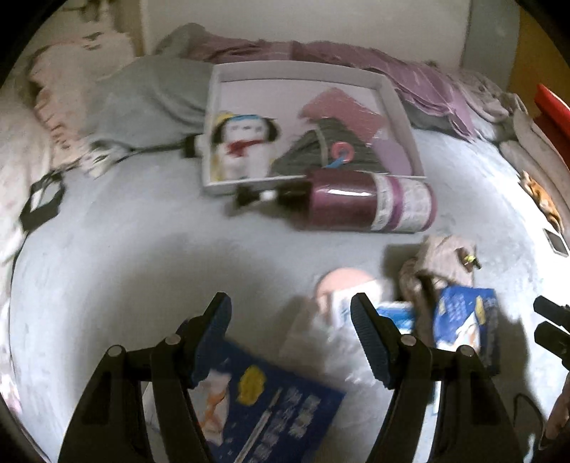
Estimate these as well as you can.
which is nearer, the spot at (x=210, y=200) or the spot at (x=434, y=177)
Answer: The spot at (x=210, y=200) is nearer.
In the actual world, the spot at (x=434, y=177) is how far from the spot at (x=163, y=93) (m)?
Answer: They're about 0.439 metres apart.
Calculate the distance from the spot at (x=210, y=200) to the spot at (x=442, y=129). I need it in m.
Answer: Just about 0.590 metres.
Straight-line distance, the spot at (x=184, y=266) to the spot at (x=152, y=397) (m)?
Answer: It comes to 0.117 metres.
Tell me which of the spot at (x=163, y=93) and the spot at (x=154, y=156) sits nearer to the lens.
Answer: The spot at (x=163, y=93) is closer.
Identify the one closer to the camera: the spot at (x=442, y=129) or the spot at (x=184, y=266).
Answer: The spot at (x=184, y=266), it seems.
